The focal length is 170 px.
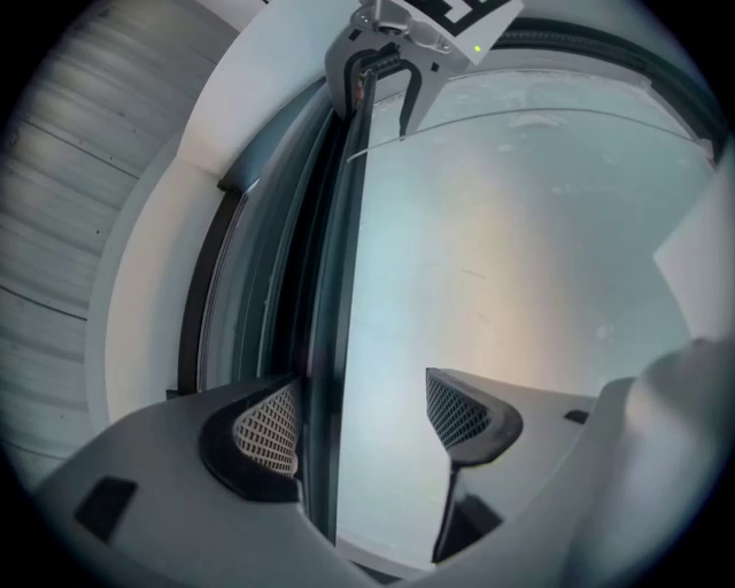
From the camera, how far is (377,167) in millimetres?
214

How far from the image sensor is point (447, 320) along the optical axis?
129 millimetres

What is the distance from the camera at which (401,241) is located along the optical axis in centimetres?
16.7

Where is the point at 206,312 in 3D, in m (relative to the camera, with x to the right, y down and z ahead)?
(-0.603, 0.079, 0.506)

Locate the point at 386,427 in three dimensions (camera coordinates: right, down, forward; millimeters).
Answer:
(16, 118, 127)

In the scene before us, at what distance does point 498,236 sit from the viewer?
0.400 feet

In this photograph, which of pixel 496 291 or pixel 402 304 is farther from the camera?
pixel 402 304

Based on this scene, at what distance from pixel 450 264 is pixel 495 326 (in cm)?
6.1

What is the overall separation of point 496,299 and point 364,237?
14.3cm

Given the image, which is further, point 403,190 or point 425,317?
point 403,190

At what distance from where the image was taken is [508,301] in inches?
4.30

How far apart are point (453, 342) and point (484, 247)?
8.3cm

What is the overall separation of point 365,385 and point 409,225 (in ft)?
0.526

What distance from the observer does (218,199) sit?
0.568 m

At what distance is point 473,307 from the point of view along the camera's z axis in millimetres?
122

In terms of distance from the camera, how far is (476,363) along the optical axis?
0.111m

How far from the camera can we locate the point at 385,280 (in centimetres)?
16.5

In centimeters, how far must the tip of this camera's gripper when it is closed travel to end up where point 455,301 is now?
7.9

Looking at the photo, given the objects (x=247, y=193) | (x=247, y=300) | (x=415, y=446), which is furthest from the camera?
(x=247, y=193)

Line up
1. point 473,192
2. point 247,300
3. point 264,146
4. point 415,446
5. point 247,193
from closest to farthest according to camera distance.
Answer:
point 247,300 → point 415,446 → point 473,192 → point 264,146 → point 247,193

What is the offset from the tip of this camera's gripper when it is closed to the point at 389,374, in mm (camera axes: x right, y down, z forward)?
(11, 18, 30)

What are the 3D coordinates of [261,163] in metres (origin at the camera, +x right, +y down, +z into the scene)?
(-0.388, -0.468, 0.486)

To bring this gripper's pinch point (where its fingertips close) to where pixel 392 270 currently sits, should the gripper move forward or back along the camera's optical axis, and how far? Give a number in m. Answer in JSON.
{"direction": "forward", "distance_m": 0.054}

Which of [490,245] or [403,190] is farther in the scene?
[403,190]

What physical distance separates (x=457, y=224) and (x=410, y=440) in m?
0.192

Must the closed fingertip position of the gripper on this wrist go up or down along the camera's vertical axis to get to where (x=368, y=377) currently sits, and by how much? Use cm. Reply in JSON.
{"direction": "down", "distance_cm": 2.4}

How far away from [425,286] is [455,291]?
0.025 m
